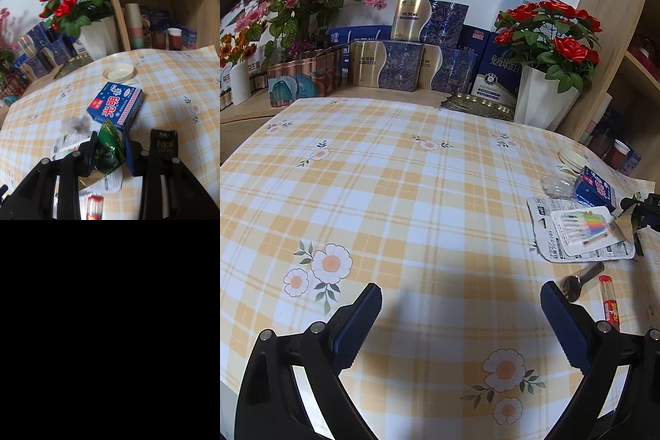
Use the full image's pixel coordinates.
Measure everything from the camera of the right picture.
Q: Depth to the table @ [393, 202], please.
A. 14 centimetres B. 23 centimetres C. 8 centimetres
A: B
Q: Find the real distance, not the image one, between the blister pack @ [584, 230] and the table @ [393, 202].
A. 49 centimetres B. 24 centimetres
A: B
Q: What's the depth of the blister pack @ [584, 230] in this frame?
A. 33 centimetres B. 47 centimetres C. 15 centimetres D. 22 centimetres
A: D
